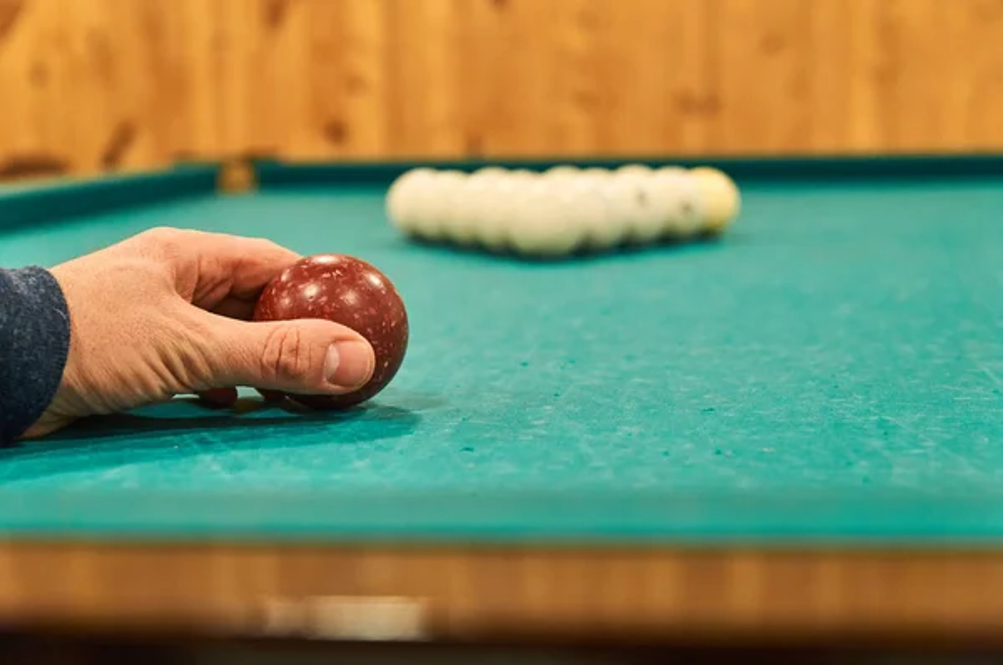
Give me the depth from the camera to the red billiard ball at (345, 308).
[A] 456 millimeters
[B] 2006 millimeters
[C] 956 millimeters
C
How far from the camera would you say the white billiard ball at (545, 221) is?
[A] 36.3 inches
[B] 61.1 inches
B
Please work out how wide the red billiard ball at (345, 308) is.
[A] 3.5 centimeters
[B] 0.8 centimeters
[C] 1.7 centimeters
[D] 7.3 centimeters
D
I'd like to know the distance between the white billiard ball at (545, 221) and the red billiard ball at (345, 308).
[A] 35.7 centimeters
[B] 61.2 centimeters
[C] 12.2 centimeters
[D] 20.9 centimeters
B
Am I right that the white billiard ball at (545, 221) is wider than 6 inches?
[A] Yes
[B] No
B
